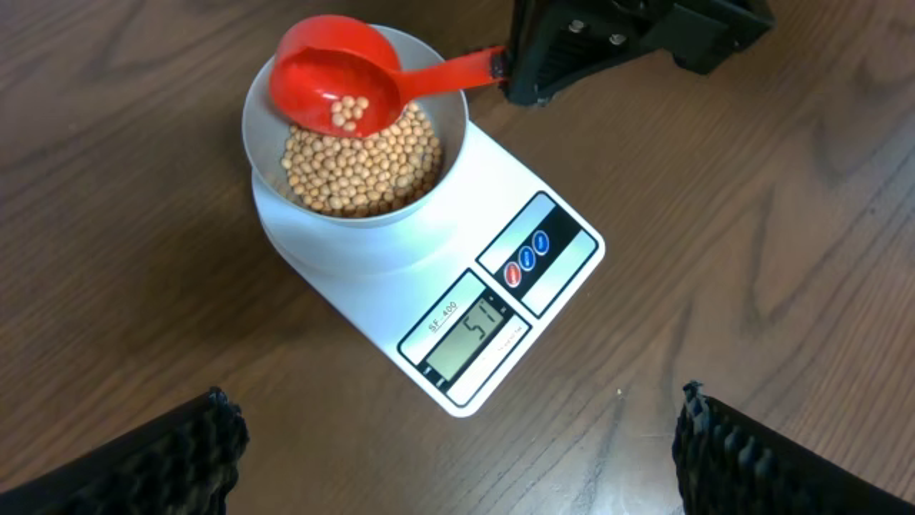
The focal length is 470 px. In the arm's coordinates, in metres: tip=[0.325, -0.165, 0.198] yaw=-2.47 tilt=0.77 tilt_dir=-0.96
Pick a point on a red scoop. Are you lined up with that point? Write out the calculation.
Red scoop: at (336, 75)
Going straight down, the gripper lands at: (437, 411)
Error right in the picture ~ -0.059 m
Error up in the picture ~ 0.170 m
Picture right, in the arm's axes = (cos(yaw), sin(yaw)) = (cos(-2.47), sin(-2.47)) = (-0.783, -0.622)
Picture up, in the arm's axes = (-sin(yaw), cos(yaw)) = (0.622, -0.783)
Move = error right * picture right + error up * picture up = -0.059 * (-0.783, -0.622) + 0.170 * (0.622, -0.783) = (0.152, -0.096) m
Target = tip + move = (0.325, -0.165) + (0.152, -0.096) = (0.477, -0.261) m
Length of the move = sqrt(0.152**2 + (-0.096)**2) = 0.180 m
Lined up (within 0.02 m)? 0.180 >= 0.02, so no
